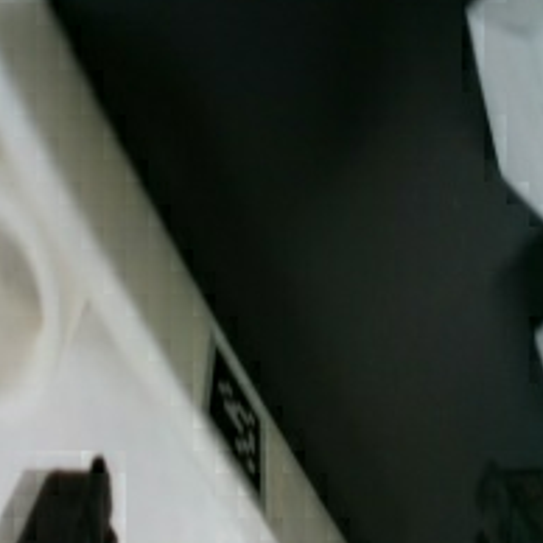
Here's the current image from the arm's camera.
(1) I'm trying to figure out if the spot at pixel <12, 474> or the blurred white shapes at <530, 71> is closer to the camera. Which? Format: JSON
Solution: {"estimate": "blurred white shapes at <530, 71>"}
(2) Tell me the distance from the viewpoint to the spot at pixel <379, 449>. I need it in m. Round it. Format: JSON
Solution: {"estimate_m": 0.15}
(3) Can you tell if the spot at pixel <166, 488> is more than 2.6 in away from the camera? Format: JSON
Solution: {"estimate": true}
